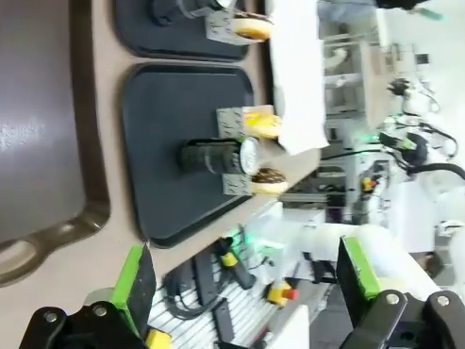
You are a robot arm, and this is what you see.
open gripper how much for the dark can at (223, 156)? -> ~0.046 meters.
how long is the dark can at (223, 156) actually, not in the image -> ~0.115 meters.
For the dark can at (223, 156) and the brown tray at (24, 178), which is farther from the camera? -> The dark can.
